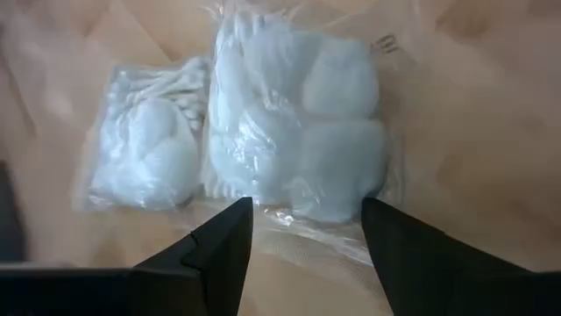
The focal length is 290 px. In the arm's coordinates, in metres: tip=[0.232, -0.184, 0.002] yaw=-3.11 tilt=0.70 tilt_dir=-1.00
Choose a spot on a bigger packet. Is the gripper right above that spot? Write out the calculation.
Bigger packet: pixel (301, 132)
Where the gripper would land: (309, 210)
Gap right in the picture ~ 0.001 m
Gap up in the picture ~ 0.029 m
Picture right, in the arm's axes = (cos(yaw), sin(yaw)) = (cos(-3.11), sin(-3.11)) = (-1.000, -0.032)
Picture up, in the arm's axes = (-sin(yaw), cos(yaw)) = (0.032, -1.000)
Move = gap right * picture right + gap up * picture up = 0.001 * (-1.000, -0.032) + 0.029 * (0.032, -1.000) = (0.000, -0.029) m
Target = tip + move = (0.232, -0.184) + (0.000, -0.029) = (0.232, -0.213) m
Distance to move = sqrt(0.000**2 + (-0.029)**2) = 0.029 m
Lined up (within 0.02 m)? 0.029 >= 0.02, so no
